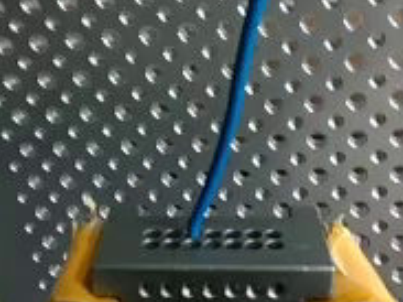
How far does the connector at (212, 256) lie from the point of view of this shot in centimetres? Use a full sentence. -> The picture puts the connector at (212, 256) at a depth of 11.3 cm.
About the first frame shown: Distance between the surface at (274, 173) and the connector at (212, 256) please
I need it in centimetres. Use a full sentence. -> The 3D distance between the surface at (274, 173) and the connector at (212, 256) comes to 23.9 cm.
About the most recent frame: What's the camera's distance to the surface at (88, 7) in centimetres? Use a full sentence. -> The scene depth at the surface at (88, 7) is 33.2 cm.
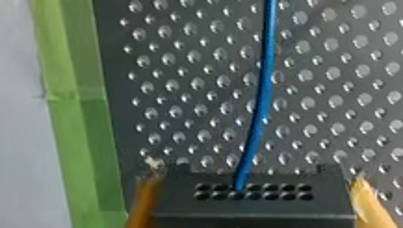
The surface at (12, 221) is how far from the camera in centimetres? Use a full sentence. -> In camera coordinates, the surface at (12, 221) has a depth of 49.0 cm.
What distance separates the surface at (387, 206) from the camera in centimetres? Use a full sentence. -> In camera coordinates, the surface at (387, 206) has a depth of 39.2 cm.
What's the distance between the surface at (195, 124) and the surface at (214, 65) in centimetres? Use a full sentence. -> Measured in 3D, the distance from the surface at (195, 124) to the surface at (214, 65) is 4.8 cm.
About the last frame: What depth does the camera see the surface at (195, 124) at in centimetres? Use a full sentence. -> The depth of the surface at (195, 124) is 42.1 cm.
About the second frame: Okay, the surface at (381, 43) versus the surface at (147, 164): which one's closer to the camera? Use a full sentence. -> Between the surface at (381, 43) and the surface at (147, 164), the lens is nearest to the surface at (381, 43).
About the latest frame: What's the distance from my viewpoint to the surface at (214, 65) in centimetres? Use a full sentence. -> The distance between the camera and the surface at (214, 65) comes out to 40.8 cm.
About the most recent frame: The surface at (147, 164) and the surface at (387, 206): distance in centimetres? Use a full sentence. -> The surface at (147, 164) and the surface at (387, 206) sit about 18.3 cm from each other.
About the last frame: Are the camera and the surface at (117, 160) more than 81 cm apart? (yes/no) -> no
